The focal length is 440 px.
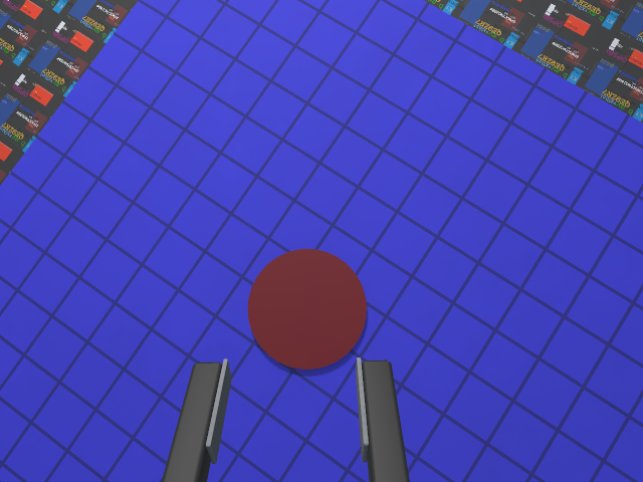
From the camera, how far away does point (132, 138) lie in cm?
41.1

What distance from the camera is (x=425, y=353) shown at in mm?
372

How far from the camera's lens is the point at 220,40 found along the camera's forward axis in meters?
0.419

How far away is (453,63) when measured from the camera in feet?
1.325

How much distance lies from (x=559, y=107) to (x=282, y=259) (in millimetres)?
282

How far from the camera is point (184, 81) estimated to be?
41.6 centimetres

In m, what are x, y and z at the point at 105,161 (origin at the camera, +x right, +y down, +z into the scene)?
(-0.201, -0.075, 0.410)

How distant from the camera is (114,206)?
1.325 feet

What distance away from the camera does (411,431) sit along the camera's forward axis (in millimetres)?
365

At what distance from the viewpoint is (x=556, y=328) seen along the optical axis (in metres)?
0.369

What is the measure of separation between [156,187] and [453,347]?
301 mm

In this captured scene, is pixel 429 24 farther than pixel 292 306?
Yes

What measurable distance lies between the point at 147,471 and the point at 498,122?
1.417 ft

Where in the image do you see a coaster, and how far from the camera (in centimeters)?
[306, 308], 37.8 centimeters

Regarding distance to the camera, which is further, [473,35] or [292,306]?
[473,35]

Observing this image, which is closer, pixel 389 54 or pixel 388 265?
pixel 388 265

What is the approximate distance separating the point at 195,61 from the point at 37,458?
38.2 cm

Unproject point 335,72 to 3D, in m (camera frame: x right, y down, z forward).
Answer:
(0.013, -0.157, 0.409)
